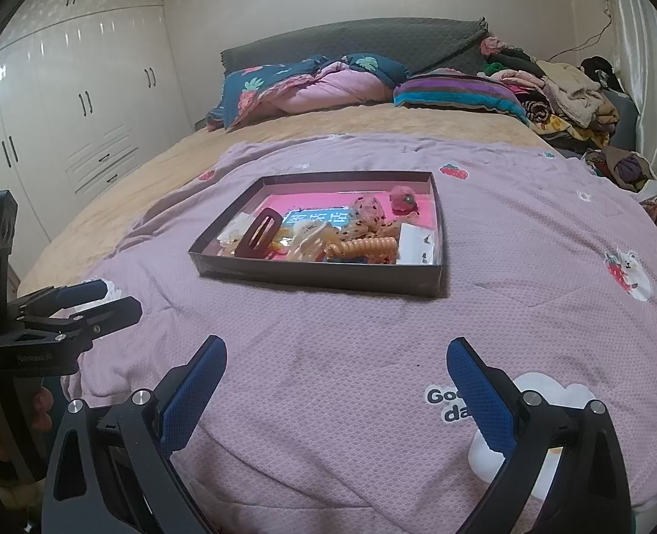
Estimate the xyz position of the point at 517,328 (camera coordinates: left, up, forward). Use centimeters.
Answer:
(-17.1, -5.7, 20.1)

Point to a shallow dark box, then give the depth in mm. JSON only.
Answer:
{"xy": [321, 278], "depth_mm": 278}

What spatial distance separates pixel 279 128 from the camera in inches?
40.51

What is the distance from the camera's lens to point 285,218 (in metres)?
0.41

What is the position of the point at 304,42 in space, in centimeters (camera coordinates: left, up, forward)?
(20.6, 175.0, 159.8)

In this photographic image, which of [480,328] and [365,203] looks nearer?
[480,328]

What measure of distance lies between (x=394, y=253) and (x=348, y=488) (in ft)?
0.72

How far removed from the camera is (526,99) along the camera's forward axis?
3.268 feet

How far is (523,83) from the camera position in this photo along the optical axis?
97.4 cm

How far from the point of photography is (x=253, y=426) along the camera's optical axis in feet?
0.61

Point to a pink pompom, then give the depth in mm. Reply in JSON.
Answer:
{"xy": [403, 194], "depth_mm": 358}

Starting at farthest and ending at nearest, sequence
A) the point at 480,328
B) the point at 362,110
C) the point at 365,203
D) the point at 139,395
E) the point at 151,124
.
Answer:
1. the point at 151,124
2. the point at 362,110
3. the point at 365,203
4. the point at 480,328
5. the point at 139,395

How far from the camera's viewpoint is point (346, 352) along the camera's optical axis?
226 mm

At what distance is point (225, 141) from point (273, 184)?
795mm

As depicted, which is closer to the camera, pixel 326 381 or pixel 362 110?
pixel 326 381

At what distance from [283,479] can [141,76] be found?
9.893 ft

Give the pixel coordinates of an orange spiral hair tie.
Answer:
(367, 248)

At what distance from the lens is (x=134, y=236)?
0.47 metres

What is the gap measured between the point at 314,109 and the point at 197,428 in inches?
54.47

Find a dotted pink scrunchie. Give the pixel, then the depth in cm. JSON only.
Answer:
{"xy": [369, 209], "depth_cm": 33.0}

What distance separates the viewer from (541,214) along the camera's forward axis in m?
0.31
